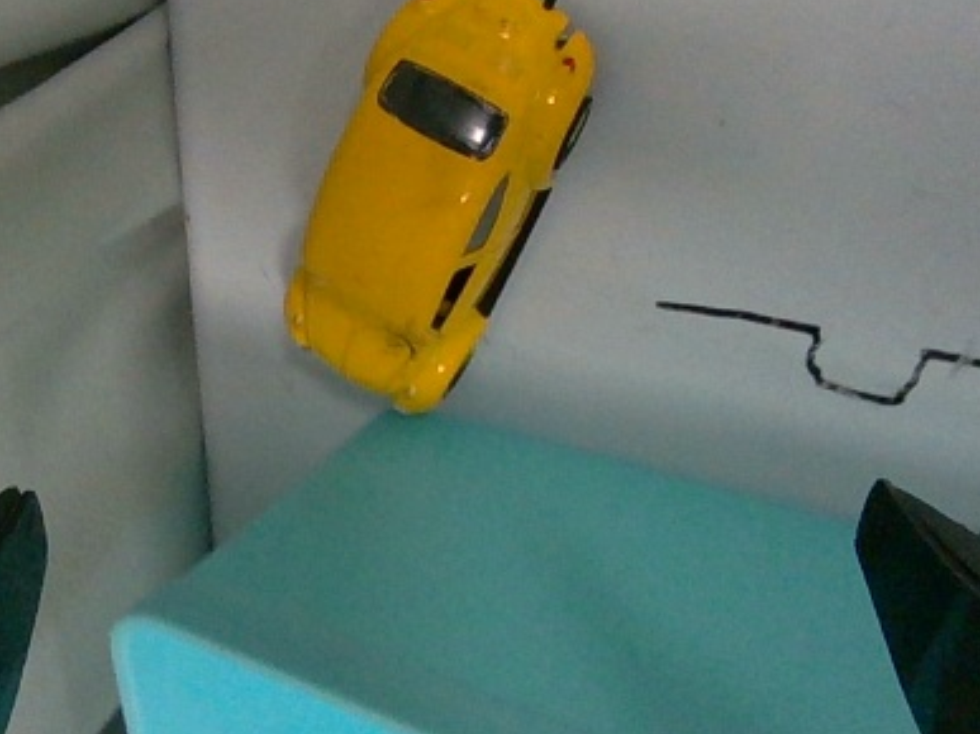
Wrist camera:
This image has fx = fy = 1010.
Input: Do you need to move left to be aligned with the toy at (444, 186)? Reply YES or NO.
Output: NO
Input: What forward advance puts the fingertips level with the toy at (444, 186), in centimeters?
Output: It's 10.9cm.
